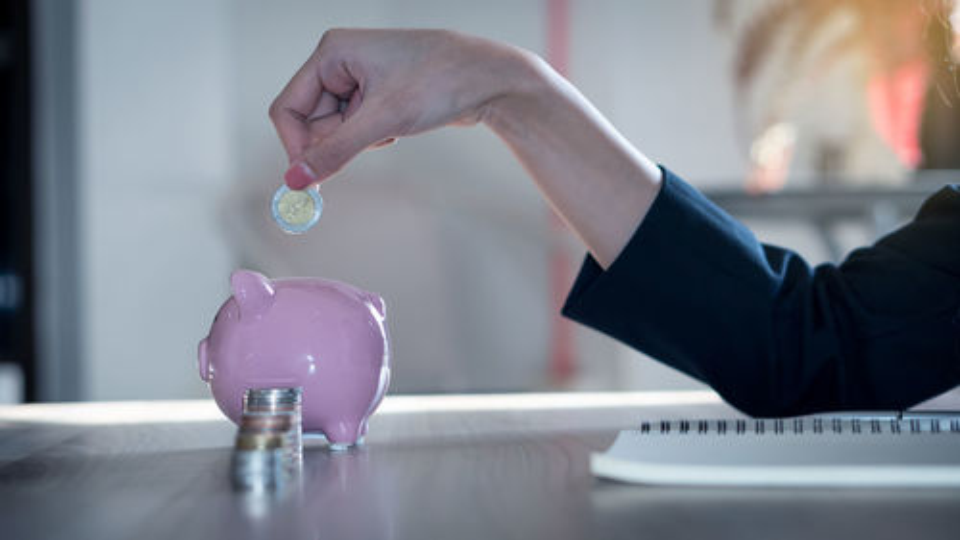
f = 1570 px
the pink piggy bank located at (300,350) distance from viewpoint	31.0 inches
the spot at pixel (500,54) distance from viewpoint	32.2 inches
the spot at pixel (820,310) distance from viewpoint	34.5 inches
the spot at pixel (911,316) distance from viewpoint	34.4 inches
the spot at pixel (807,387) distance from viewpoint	34.4 inches
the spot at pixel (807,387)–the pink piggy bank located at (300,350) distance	11.2 inches
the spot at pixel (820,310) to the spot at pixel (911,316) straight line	2.0 inches
